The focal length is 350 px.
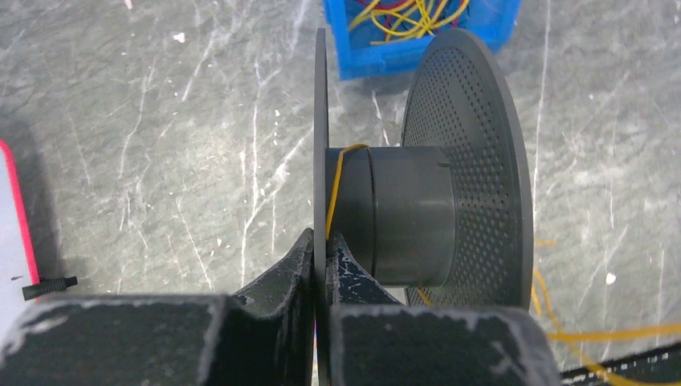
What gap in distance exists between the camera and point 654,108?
0.345 meters

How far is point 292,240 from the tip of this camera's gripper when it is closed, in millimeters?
207

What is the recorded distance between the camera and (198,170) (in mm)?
358

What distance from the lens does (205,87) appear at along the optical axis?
1.194 ft

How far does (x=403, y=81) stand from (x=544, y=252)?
0.221m

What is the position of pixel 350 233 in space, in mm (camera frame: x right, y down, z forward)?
(5, 18, 161)

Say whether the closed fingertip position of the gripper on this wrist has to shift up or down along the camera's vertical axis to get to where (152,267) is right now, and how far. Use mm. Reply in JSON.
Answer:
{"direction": "down", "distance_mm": 57}

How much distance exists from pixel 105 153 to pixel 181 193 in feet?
0.310

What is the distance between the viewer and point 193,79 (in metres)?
0.365

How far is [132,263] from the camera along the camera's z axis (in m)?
0.355

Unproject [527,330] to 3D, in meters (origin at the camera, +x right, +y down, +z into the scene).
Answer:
(0.018, 0.013, 0.033)

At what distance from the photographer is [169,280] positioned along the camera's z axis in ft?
1.156

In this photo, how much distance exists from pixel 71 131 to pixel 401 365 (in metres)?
0.453

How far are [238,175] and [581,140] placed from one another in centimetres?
35.0

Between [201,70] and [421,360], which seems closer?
[421,360]

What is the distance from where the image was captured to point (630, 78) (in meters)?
0.348

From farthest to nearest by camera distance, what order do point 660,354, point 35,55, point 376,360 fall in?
1. point 35,55
2. point 660,354
3. point 376,360

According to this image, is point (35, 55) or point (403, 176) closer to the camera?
point (403, 176)

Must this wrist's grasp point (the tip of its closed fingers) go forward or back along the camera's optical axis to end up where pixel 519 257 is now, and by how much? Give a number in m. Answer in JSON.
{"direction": "back", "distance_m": 0.037}

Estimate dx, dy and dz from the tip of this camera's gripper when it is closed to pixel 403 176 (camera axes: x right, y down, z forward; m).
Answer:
(0.037, -0.026, 0.018)

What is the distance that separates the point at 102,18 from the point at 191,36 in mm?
103

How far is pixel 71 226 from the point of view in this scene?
0.360 metres

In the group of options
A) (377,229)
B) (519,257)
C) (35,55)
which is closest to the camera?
(519,257)

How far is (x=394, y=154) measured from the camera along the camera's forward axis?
175mm

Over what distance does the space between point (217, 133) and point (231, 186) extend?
0.187ft

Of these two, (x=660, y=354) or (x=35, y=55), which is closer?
(x=660, y=354)

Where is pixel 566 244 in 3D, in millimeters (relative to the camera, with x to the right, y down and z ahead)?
(224, 49, 340)
